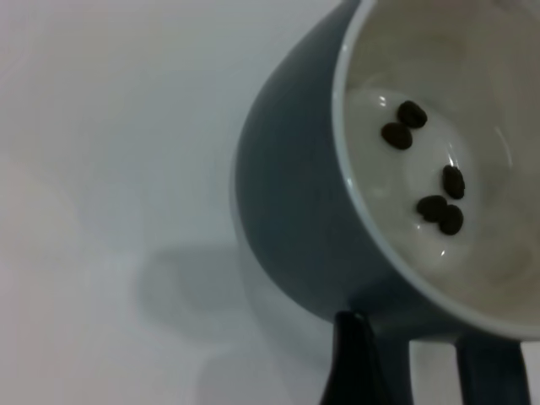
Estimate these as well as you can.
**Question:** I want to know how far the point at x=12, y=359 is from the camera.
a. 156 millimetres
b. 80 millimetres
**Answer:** a

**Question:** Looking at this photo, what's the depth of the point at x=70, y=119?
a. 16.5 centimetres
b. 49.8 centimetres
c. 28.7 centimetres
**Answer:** a

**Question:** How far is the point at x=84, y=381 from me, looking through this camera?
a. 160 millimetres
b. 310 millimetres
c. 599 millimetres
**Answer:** a

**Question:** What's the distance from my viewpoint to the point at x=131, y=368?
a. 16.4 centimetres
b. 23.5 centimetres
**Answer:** a

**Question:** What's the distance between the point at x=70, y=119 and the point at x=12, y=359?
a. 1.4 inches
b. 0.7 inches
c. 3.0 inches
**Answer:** c

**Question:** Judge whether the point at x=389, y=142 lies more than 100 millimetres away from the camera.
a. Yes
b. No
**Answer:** a

